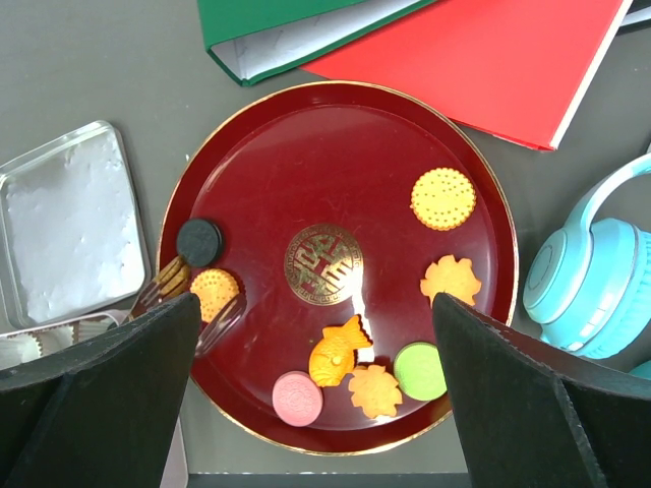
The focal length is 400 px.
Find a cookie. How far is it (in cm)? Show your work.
Position in the image: (374, 390)
Edge pixels: (373, 364), (377, 418)
Size in pixels = √((377 - 373)² + (418 - 364)²) = 54 px
Physical size ≈ 4.2 cm
Distance = focal length × physical size / size in pixels = 400 × 4.2 / 54 = 31.1 cm
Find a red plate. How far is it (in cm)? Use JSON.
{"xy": [335, 153], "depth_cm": 34.4}
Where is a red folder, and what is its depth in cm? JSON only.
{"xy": [488, 62], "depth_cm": 29.6}
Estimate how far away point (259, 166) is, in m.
0.362
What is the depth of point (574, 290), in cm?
23.0
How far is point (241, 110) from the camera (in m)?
0.343
